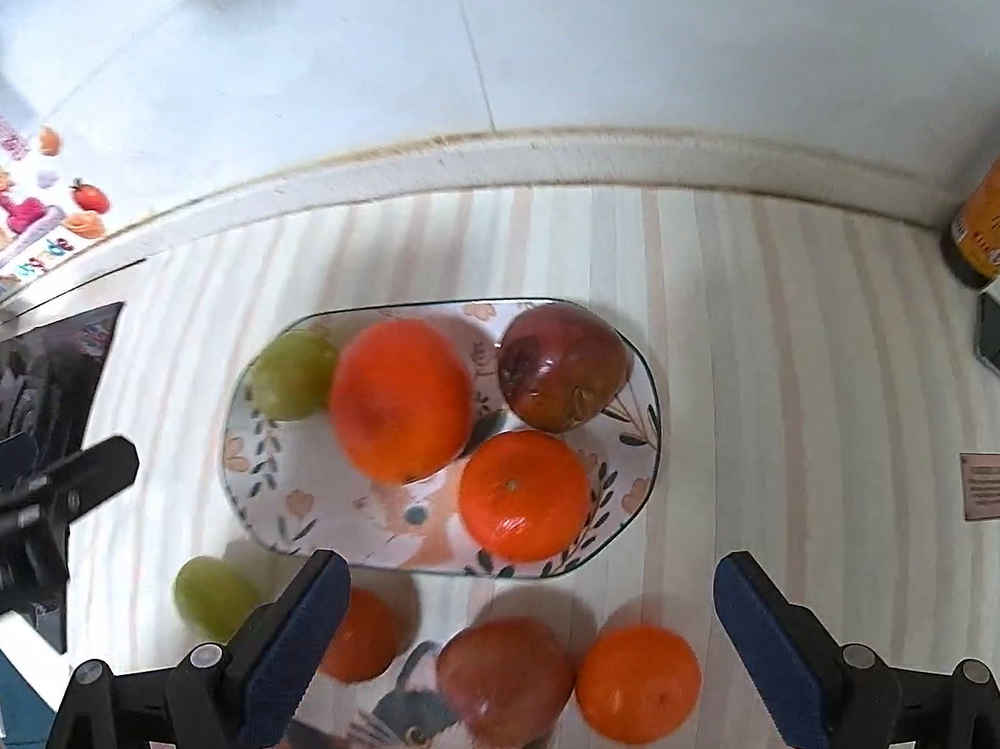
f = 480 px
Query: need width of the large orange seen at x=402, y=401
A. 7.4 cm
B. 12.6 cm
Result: A. 7.4 cm
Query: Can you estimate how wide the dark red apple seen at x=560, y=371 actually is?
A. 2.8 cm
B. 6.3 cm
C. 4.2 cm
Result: B. 6.3 cm
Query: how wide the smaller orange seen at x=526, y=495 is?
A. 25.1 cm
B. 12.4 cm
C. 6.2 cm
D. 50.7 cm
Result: C. 6.2 cm
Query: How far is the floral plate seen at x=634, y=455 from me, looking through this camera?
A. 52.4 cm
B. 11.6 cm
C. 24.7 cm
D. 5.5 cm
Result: C. 24.7 cm
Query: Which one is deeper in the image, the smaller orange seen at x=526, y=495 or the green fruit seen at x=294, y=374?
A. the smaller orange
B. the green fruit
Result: B. the green fruit
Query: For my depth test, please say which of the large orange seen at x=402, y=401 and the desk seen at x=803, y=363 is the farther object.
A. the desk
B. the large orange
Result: A. the desk
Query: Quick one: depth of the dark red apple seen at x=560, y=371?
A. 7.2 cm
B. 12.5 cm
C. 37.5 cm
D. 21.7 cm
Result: D. 21.7 cm
